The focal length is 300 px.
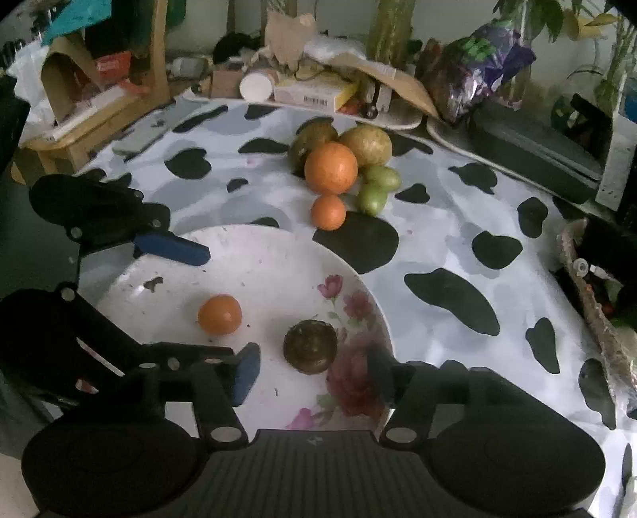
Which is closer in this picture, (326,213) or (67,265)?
(67,265)

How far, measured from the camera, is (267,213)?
27.0 centimetres

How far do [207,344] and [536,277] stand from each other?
0.293 meters

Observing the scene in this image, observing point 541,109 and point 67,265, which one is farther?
point 541,109

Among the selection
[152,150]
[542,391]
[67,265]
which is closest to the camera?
[67,265]

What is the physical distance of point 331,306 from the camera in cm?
20.2

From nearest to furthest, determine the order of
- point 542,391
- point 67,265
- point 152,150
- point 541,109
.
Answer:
point 67,265, point 542,391, point 152,150, point 541,109

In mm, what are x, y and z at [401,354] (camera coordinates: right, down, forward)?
(56, 50, 188)

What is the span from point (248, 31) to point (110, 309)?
1109 millimetres

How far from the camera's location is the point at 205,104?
0.406 metres

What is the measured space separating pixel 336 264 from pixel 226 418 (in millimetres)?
151

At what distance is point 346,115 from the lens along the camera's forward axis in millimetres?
370

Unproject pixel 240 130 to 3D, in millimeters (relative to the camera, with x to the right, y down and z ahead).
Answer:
(-99, -192, 348)

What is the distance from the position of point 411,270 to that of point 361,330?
79 millimetres

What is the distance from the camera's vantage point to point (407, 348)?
0.626 ft

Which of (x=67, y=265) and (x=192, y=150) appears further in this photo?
(x=192, y=150)

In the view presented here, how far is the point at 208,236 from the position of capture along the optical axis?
8.41 inches

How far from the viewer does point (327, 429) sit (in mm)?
157

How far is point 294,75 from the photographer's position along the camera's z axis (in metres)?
0.408

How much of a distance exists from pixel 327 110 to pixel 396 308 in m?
0.334

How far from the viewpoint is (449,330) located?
0.199 m

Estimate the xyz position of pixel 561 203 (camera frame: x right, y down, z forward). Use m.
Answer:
(0.343, -0.104, 0.303)

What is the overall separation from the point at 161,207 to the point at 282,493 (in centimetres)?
29.8
